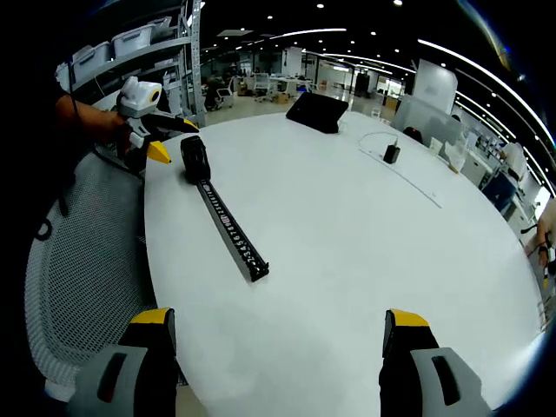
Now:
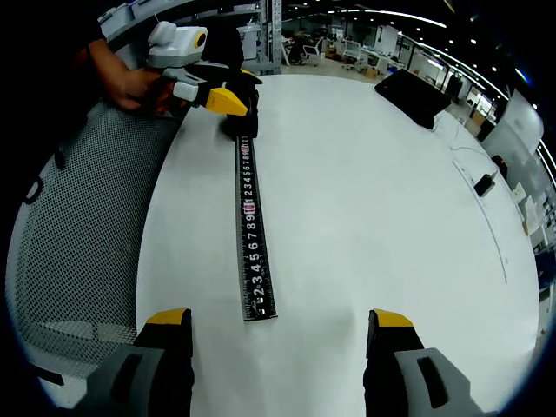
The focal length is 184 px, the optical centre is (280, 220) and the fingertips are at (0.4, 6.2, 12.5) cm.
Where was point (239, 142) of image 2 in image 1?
[200, 184]
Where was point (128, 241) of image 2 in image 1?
[136, 277]
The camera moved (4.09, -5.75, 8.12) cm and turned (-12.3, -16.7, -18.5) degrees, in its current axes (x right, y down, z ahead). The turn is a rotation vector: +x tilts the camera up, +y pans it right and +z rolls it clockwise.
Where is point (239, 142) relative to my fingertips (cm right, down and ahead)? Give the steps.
Same point in image 1: (200, 184)
Lens distortion: too large to triangulate
Estimated depth ~ 23.5 cm
Right of the camera ~ -5.7 cm
Down from the camera ~ -10.8 cm
Offset = (right, down, depth) - fingertips = (-5.7, -10.8, 23.5) - (0.4, 6.2, 12.5) = (-6.1, -17.0, 11.0) cm
Between the fingers? no
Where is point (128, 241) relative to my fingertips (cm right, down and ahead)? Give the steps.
Same point in image 1: (136, 277)
Lens distortion: significant, but it mostly cancels in the depth
Without the rotation = (136, 277) rotated by (12.3, 16.7, 18.5) degrees = (206, 199)
Shift in x = 206 - 128 = 78 px
Pixels from centre = 206 - 280 = -74 px
Depth = (focal length * move right - pixels from centre * move ahead) / shift = (184 * 4.09 - (-74) * 8.12) / 78 = (752.56 - (-600.88)) / 78 = 1353.44 / 78 = 17.4 cm
Right of the camera ~ -19.3 cm
Down from the camera ~ 2.7 cm
Offset = (right, down, depth) - fingertips = (-19.3, 2.7, 17.4) - (0.4, 6.2, 12.5) = (-19.7, -3.5, 4.9) cm
Between the fingers? no
